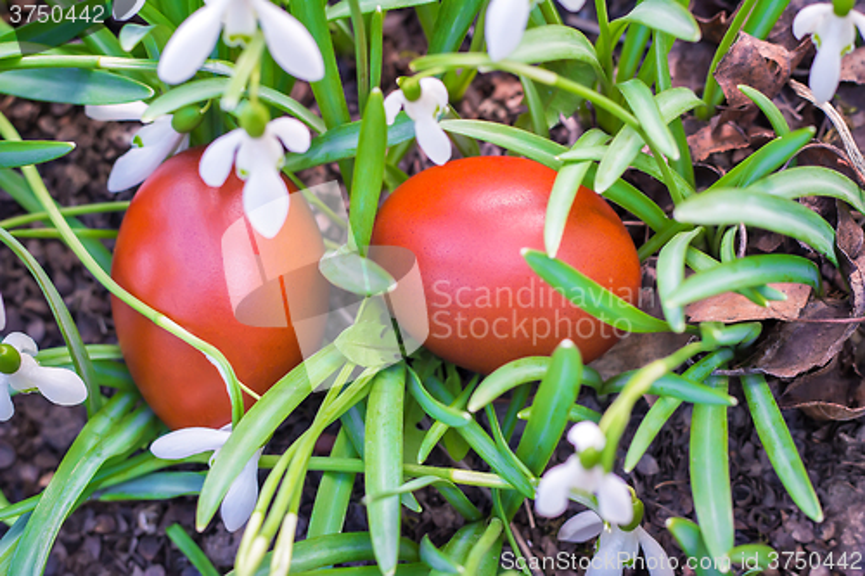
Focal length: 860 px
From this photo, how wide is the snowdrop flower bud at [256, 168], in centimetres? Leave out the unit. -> 2.0
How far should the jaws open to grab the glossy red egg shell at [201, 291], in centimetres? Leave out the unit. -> 4.8
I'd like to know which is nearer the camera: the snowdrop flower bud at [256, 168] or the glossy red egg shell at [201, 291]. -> snowdrop flower bud
